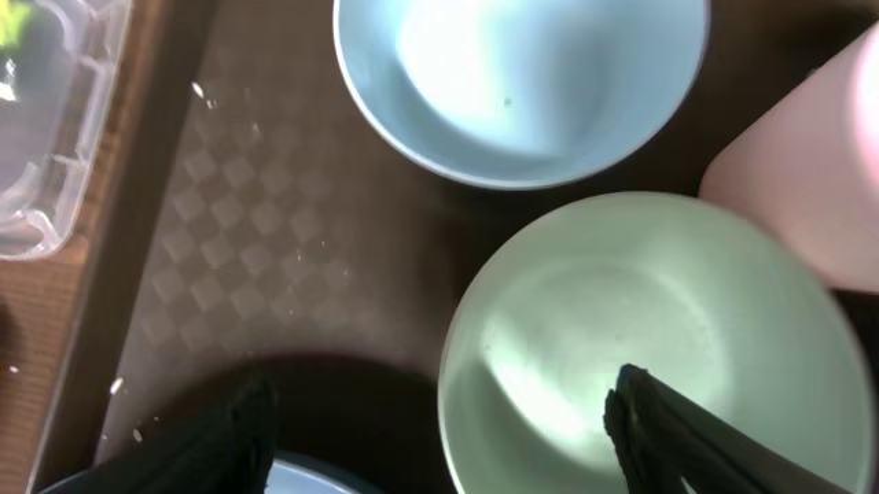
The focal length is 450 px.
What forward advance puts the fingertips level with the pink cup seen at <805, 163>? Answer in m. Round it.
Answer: 0.04 metres.
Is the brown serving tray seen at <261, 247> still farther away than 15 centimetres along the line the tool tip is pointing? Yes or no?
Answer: No.
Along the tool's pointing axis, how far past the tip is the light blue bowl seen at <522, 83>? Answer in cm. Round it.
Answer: 12 centimetres.
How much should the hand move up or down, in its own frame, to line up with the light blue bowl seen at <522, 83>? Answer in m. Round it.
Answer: Up 0.06 metres.
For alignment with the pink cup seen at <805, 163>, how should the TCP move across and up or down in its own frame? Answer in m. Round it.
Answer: Right 0.10 metres, up 0.04 metres.
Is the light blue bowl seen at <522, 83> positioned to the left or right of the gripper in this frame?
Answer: Right.
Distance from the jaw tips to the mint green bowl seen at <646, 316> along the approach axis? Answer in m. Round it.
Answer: 0.07 metres.
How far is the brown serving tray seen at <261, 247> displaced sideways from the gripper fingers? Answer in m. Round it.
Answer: Left 0.07 metres.
